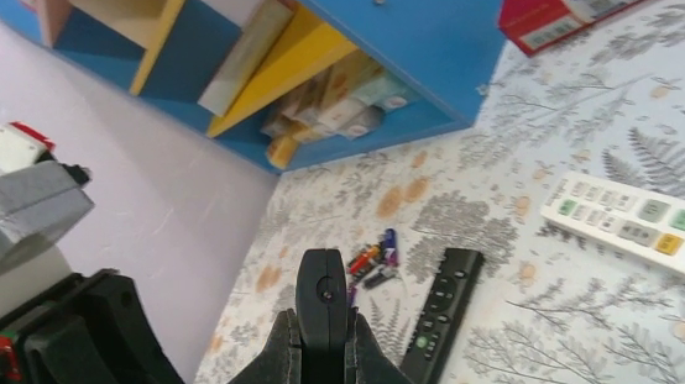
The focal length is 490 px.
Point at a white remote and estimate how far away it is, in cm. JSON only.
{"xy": [679, 233], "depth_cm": 24.1}
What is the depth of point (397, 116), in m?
0.561
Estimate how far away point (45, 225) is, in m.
0.169
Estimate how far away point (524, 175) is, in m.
0.372
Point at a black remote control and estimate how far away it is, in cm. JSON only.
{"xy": [423, 363], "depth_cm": 36.0}
